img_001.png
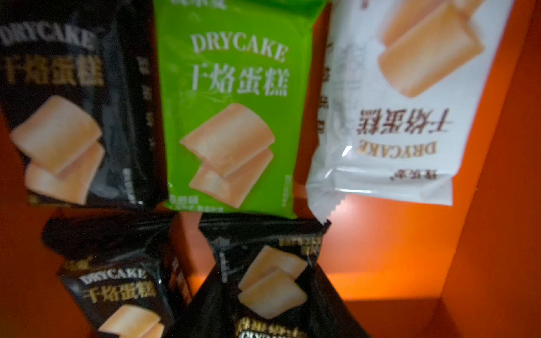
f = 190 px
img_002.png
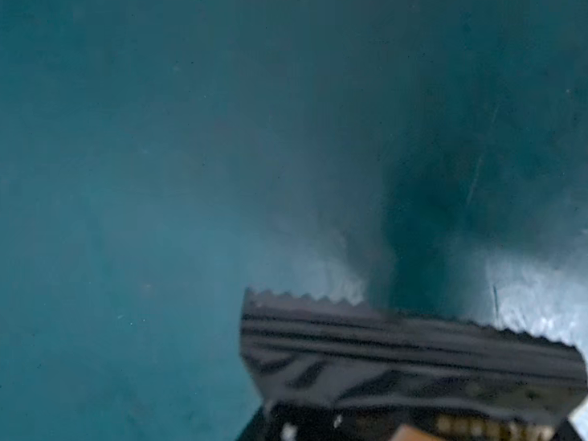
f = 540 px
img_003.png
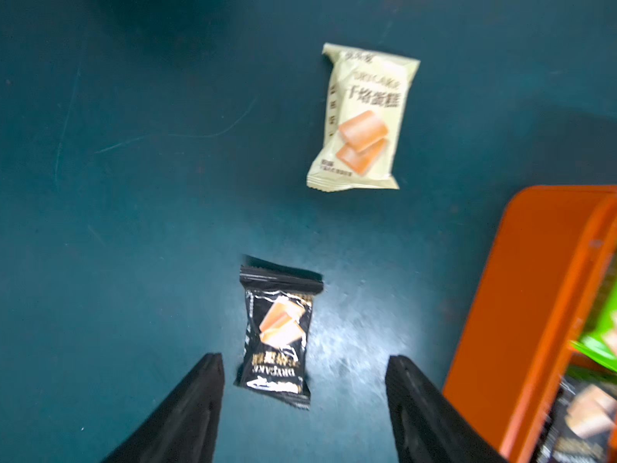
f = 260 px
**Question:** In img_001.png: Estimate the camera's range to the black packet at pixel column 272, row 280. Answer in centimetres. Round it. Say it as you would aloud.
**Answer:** seven centimetres

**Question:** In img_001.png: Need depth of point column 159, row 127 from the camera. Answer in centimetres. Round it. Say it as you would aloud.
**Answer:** seven centimetres

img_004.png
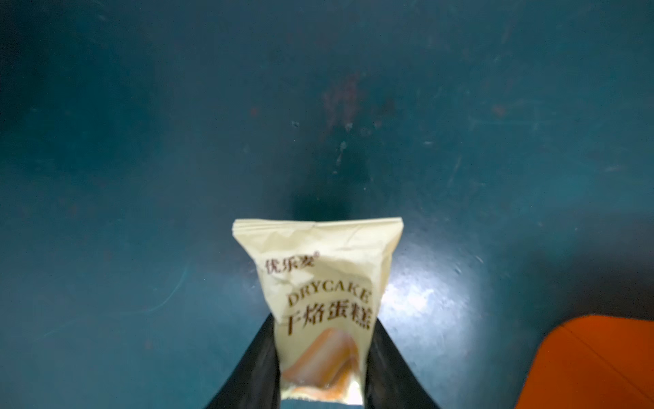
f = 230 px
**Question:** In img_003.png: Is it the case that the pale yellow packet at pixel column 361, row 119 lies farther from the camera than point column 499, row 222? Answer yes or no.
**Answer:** no

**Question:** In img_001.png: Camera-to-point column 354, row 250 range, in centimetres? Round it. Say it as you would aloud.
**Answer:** nine centimetres

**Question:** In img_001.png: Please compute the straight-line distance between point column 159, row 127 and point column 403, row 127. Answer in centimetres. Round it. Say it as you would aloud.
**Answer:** eight centimetres

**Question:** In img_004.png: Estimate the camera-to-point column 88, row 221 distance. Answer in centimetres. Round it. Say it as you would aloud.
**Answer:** ten centimetres

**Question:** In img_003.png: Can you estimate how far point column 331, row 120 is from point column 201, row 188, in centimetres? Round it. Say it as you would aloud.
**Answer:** nine centimetres

